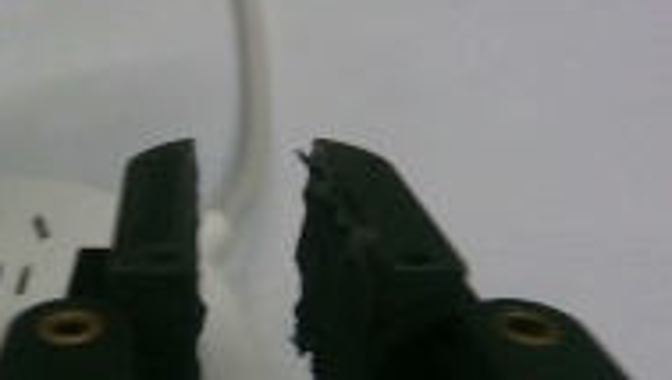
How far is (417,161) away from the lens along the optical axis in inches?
8.91

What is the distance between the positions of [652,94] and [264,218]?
0.407 ft

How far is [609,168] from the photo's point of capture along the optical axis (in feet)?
0.752

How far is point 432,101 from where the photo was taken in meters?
0.243

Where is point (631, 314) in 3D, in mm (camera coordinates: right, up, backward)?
(68, -29, -199)

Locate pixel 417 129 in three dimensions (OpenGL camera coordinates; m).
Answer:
(0.023, 0.018, -0.235)

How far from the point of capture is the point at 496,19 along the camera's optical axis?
27.1 centimetres

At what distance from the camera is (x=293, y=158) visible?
22.4 cm

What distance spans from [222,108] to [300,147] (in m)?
0.029

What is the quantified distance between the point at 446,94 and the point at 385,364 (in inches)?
6.82

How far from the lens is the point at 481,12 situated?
0.273 meters

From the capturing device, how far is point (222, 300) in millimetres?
179

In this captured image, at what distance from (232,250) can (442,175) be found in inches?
2.48

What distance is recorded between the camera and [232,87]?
0.796ft

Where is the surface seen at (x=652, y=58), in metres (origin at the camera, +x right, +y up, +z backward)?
(0.095, 0.041, -0.261)

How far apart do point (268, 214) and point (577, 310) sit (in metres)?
0.079

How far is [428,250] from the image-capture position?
8.3 centimetres
